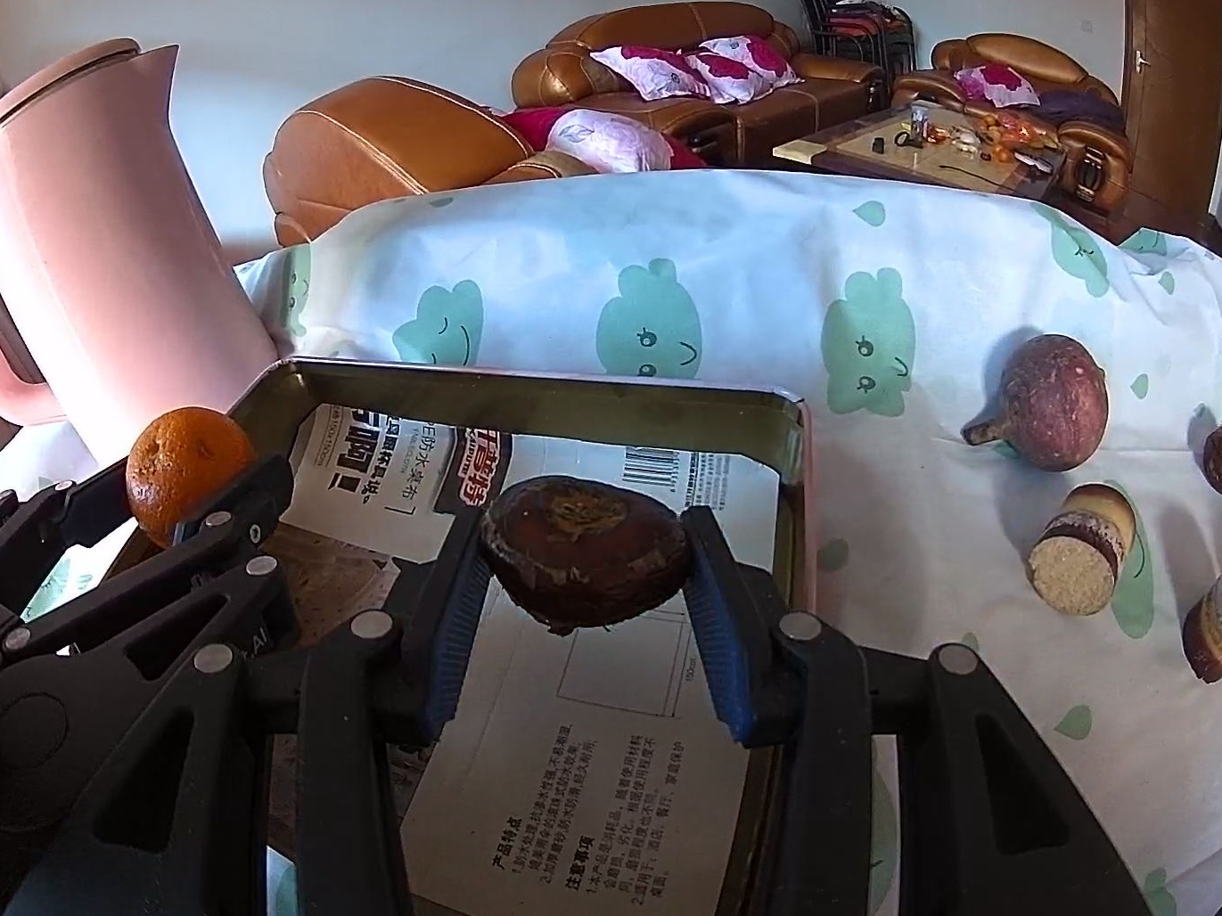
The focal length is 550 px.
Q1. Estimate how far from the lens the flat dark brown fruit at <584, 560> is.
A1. 9.4cm

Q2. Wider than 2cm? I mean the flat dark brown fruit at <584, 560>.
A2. yes

